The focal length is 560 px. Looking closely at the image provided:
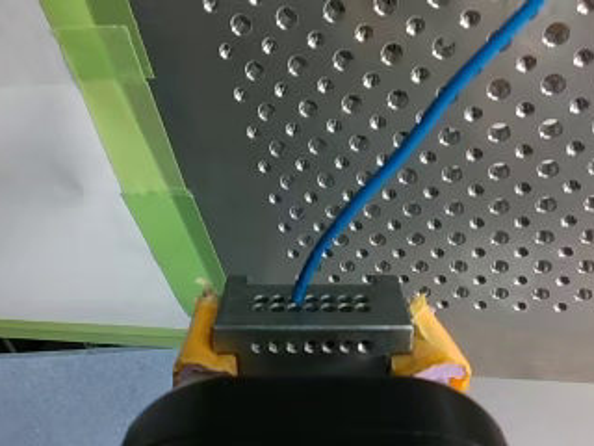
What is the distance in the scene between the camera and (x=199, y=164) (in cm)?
29.7

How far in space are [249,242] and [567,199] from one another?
169mm

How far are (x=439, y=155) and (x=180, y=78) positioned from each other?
0.411ft

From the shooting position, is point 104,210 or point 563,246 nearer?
point 563,246

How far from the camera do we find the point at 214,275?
357 mm

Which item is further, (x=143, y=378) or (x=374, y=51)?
(x=143, y=378)

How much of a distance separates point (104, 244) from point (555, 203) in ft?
0.87

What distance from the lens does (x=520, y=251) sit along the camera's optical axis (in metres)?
0.29

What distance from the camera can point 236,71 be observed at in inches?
10.02

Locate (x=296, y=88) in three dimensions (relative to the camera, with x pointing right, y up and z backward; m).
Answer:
(0.000, 0.060, -0.253)

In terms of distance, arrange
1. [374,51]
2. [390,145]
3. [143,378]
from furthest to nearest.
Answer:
[143,378] → [390,145] → [374,51]

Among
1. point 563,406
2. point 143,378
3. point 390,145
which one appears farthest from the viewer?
point 143,378

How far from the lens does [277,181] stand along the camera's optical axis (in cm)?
29.1

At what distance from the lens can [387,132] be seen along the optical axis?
25.8 centimetres

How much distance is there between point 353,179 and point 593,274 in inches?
5.16

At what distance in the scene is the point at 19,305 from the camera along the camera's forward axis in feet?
1.45

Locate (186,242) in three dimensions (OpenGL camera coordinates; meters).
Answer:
(-0.067, -0.012, -0.341)

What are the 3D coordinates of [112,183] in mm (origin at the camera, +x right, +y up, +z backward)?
(-106, 23, -323)

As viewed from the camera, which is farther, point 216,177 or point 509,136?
point 216,177

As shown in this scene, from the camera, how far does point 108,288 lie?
398mm

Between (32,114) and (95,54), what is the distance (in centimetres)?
6.4

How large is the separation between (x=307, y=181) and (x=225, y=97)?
0.06 meters

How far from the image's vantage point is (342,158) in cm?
27.8
